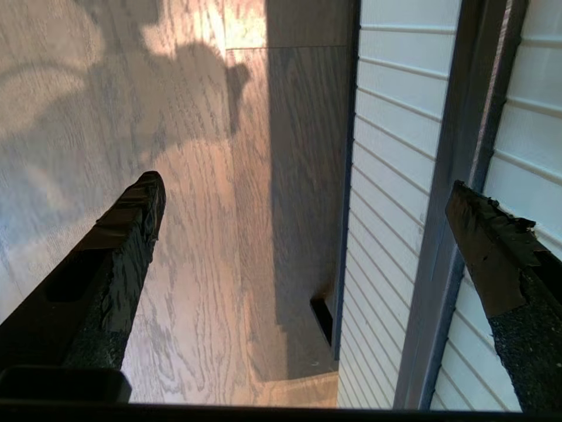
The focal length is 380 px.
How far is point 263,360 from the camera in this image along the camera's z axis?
560mm

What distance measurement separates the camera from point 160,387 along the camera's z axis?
21.18 inches

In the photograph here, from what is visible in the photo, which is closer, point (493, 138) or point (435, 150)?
point (493, 138)

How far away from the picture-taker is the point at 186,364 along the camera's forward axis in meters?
0.53

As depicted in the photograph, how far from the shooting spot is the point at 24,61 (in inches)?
13.00

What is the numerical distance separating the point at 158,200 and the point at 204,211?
0.32 m

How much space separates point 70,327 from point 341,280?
1.110 feet

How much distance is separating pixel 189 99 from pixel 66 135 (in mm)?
125

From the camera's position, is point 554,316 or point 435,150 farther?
point 435,150

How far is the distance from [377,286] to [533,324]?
8.19 inches

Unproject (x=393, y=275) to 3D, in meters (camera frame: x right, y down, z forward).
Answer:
(0.077, 0.045, 0.261)

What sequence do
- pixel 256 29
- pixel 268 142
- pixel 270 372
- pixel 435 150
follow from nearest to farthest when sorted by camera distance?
pixel 435 150 → pixel 256 29 → pixel 268 142 → pixel 270 372

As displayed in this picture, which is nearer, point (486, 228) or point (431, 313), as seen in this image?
point (486, 228)

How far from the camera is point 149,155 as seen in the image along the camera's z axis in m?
0.39

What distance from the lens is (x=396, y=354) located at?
268 mm

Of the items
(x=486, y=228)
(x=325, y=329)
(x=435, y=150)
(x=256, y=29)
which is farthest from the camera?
(x=325, y=329)

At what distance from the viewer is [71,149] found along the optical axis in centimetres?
37.1

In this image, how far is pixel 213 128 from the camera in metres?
0.39

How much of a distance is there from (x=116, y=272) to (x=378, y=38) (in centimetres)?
22.6

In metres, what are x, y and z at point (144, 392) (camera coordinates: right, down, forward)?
(-0.196, 0.262, 0.536)

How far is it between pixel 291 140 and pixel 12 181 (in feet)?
0.95

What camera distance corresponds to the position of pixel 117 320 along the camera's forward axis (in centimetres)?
8.5

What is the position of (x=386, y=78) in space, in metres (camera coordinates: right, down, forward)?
(0.067, -0.084, 0.241)
